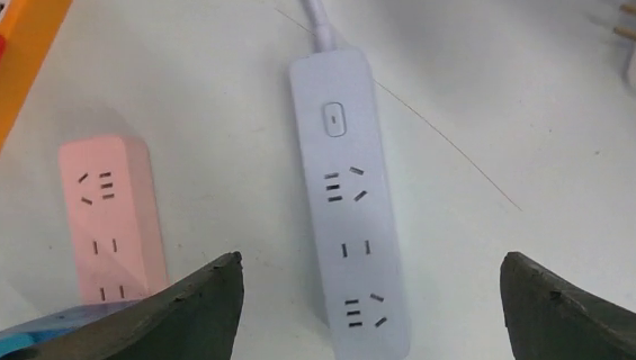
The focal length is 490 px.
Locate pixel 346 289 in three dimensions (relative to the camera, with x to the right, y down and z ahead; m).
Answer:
(0.016, 0.060, 0.264)

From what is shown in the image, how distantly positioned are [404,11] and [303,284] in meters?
0.17

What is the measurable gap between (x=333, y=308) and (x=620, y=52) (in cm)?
21.6

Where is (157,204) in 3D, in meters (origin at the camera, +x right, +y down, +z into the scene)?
(-0.101, 0.016, 0.320)

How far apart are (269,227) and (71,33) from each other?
0.18 meters

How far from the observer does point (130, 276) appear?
0.29 m

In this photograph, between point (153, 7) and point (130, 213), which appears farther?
point (153, 7)

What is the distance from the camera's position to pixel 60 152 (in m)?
0.30

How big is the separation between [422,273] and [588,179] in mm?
110

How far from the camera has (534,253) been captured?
0.27m

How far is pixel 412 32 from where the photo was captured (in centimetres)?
28.4

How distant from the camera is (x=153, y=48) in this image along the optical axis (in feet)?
1.06

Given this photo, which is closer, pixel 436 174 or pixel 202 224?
pixel 436 174

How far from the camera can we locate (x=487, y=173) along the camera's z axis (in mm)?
273

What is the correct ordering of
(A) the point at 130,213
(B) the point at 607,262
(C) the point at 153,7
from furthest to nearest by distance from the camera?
(C) the point at 153,7
(A) the point at 130,213
(B) the point at 607,262

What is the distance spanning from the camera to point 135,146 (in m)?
0.31

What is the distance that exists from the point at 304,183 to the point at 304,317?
82 mm

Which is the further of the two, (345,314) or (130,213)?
(130,213)

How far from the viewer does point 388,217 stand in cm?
26.0

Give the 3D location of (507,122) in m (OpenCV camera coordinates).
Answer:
(0.109, -0.034, 0.271)

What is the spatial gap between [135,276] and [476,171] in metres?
0.21

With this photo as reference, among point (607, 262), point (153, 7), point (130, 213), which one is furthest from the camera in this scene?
point (153, 7)

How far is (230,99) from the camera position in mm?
310
